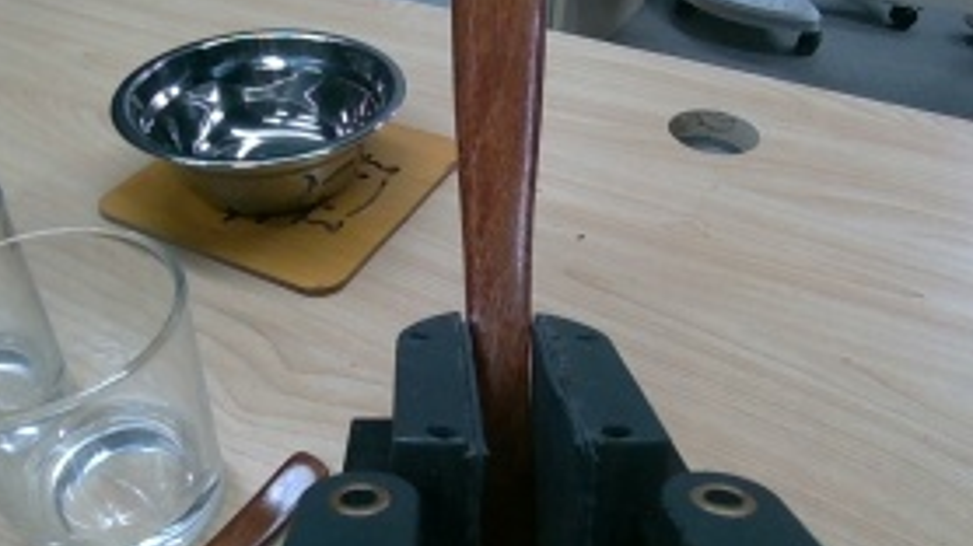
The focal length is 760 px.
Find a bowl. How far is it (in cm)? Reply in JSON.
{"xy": [257, 106], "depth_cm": 38.9}
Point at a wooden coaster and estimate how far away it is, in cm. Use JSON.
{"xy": [306, 250], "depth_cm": 34.0}
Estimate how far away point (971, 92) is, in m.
1.68
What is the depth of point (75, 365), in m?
0.26
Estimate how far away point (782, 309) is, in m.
0.32
